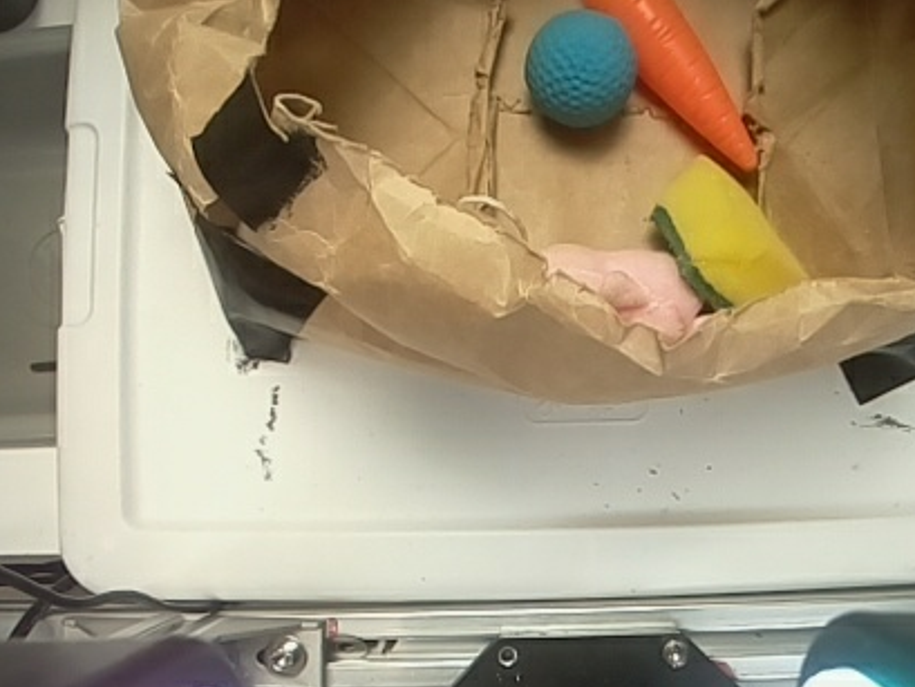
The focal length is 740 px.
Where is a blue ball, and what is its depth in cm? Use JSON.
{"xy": [582, 70], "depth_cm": 25.7}
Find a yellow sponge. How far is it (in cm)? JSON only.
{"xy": [732, 240], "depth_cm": 24.7}
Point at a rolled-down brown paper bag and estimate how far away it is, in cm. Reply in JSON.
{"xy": [401, 256], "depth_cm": 16.6}
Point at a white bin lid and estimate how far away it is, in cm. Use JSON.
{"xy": [555, 482], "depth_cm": 27.9}
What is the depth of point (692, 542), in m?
0.28
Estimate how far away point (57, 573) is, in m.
0.28
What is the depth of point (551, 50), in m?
0.26
